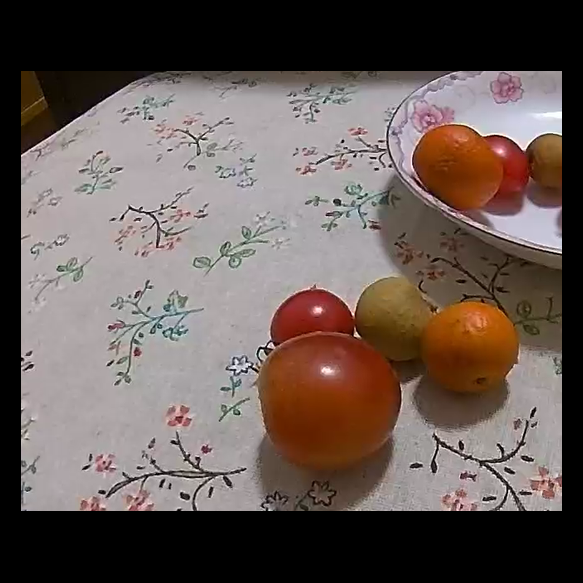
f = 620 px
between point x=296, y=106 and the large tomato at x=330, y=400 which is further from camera Point x=296, y=106.
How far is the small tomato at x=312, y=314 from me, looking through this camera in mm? 204 mm.
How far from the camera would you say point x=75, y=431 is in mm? 218 mm.
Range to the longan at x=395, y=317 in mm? 197 mm.
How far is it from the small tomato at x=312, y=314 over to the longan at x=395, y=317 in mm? 27 mm.
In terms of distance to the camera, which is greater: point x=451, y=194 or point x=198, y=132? Point x=198, y=132.
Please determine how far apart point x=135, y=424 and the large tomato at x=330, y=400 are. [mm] 86 mm.
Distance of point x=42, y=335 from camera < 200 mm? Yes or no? No.
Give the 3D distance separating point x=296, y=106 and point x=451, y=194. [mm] 178 mm.
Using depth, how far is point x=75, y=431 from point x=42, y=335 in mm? 65 mm.
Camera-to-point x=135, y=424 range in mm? 215 mm.
